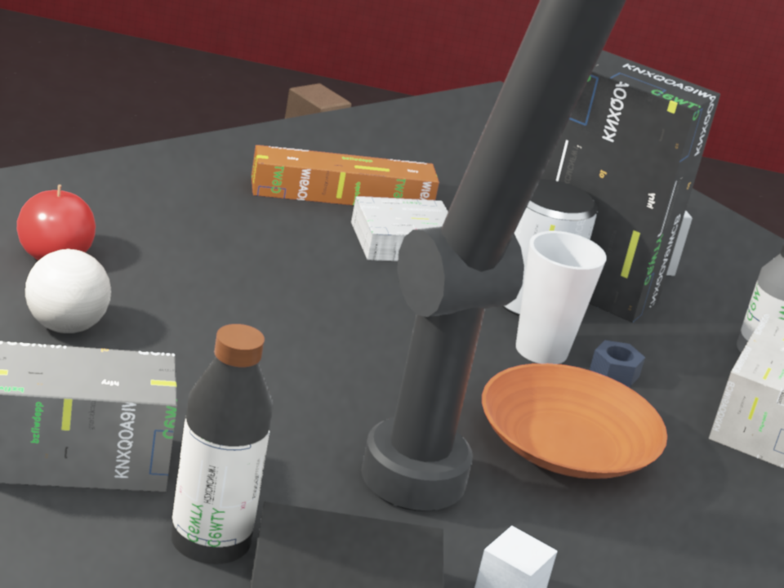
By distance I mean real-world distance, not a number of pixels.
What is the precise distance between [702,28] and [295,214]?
2811 millimetres

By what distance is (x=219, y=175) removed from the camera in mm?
1529

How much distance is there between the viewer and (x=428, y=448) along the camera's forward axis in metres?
1.098

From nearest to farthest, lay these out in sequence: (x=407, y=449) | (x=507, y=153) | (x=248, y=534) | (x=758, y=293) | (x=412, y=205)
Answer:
(x=507, y=153)
(x=248, y=534)
(x=407, y=449)
(x=758, y=293)
(x=412, y=205)

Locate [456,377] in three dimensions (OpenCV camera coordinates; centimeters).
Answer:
(4.5, 5.9, 107.1)

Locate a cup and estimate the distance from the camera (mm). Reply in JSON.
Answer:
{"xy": [556, 294], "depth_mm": 1279}

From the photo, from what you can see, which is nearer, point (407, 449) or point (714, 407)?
point (407, 449)

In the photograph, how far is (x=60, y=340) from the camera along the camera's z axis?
4.008ft

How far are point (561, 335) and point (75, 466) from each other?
44.7 centimetres

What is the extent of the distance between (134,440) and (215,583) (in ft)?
0.386

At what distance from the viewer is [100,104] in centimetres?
383.8

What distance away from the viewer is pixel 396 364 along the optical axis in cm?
127.8

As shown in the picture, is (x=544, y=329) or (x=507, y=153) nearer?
(x=507, y=153)

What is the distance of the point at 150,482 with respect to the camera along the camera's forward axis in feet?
3.514

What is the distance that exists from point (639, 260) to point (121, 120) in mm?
2584

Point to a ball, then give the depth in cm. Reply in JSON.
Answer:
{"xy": [68, 291], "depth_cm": 119.2}

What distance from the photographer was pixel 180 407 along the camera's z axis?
3.839 feet

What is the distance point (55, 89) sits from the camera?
152.47 inches

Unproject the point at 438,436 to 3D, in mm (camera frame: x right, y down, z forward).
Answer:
(34, 102, 1095)
